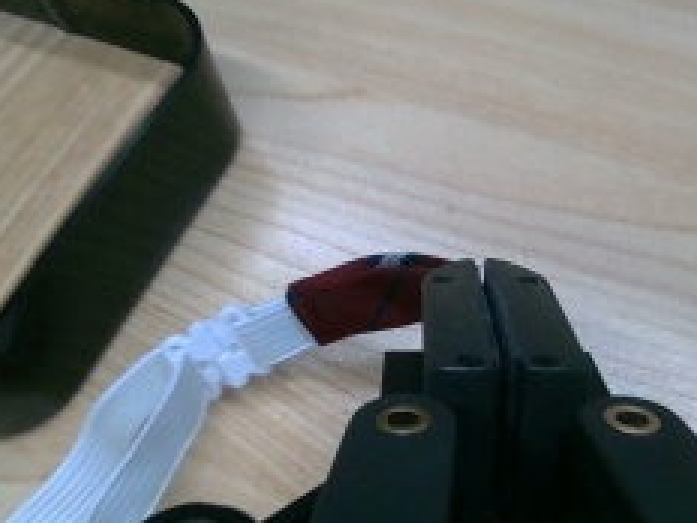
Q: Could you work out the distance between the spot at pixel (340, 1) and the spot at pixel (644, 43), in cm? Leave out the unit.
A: 8.3
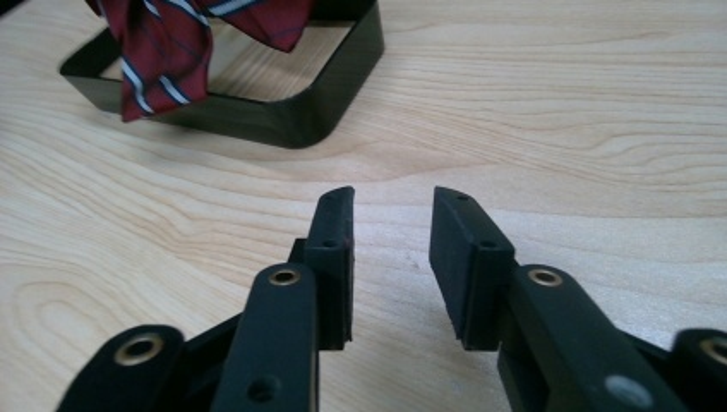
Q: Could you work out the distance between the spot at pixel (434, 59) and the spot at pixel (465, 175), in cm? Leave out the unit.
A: 8.3
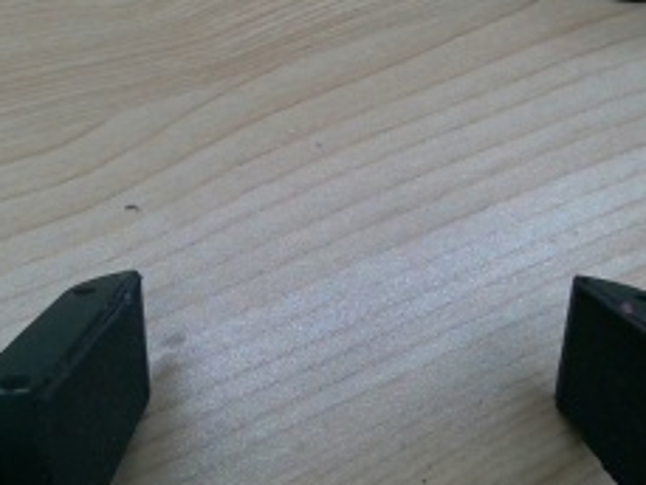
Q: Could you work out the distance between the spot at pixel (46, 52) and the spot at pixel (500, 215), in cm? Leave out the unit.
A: 11.3
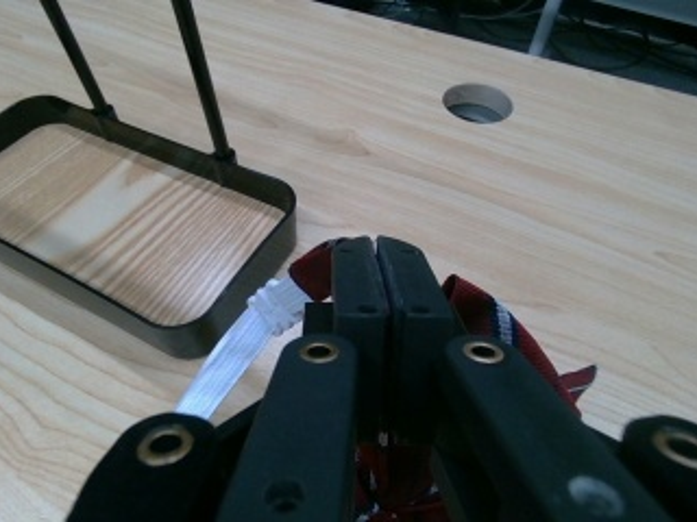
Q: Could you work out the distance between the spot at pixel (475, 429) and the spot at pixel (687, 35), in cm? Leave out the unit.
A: 207.5
